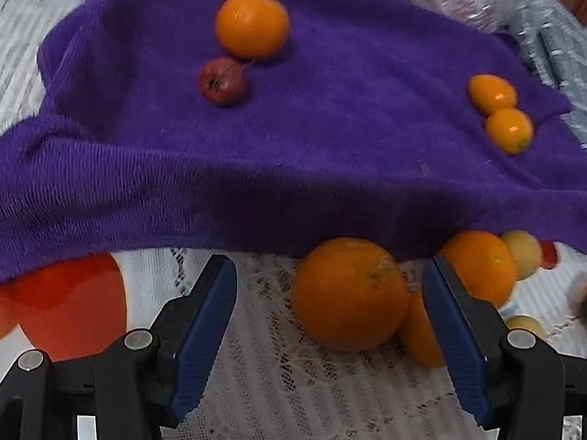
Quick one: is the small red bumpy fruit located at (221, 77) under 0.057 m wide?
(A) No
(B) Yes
B

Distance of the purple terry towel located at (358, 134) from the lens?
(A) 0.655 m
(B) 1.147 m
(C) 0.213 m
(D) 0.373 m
C

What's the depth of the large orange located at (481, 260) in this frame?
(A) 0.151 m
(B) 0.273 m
A

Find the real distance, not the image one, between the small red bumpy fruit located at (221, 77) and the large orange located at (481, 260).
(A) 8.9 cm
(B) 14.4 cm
B

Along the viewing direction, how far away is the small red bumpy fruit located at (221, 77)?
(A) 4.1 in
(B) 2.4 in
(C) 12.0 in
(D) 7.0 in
D

